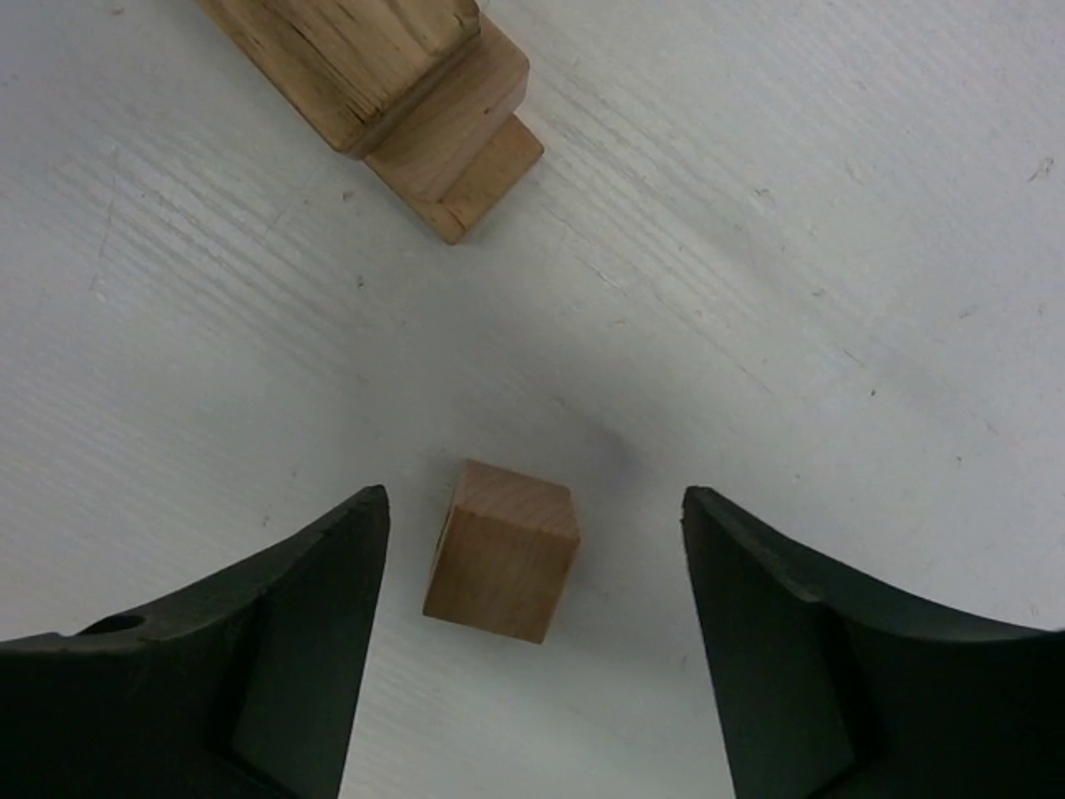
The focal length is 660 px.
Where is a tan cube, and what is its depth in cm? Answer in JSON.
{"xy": [511, 536], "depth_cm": 14.4}
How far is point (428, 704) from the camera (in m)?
0.19
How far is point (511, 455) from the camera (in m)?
0.17
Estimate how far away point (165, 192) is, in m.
0.15
